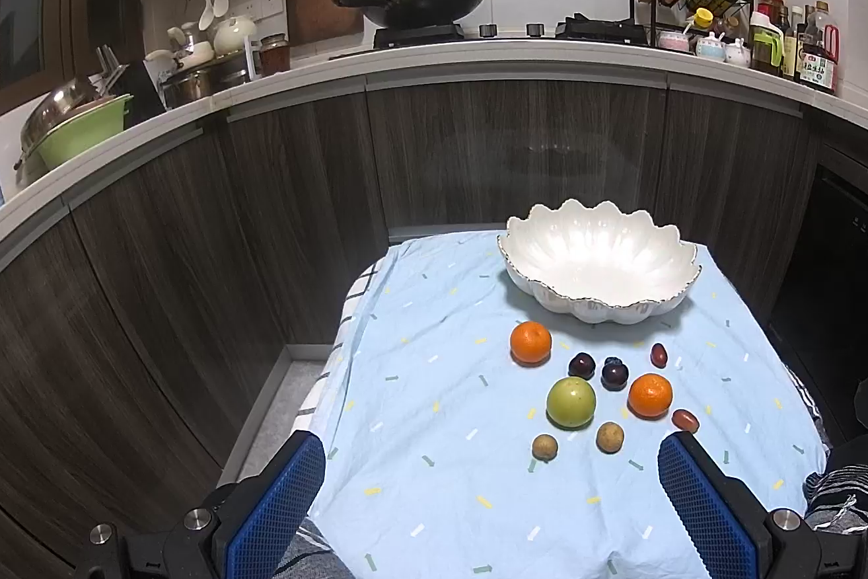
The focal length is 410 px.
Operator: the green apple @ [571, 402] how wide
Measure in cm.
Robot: Roughly 4.7cm
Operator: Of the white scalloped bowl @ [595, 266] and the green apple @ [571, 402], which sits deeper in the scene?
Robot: The white scalloped bowl
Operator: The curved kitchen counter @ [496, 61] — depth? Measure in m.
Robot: Roughly 0.634m
